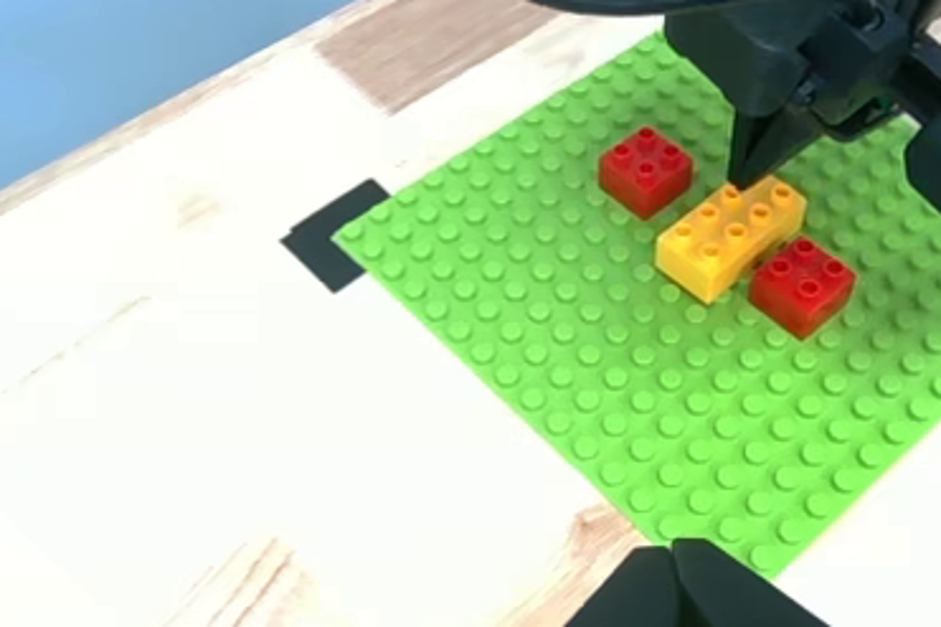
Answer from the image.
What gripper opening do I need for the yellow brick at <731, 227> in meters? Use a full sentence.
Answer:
The yellow brick at <731, 227> measures 0.034 metres across.
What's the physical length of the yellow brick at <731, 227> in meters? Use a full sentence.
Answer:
In the real world, the longest dimension of the yellow brick at <731, 227> is about 0.066 metres.
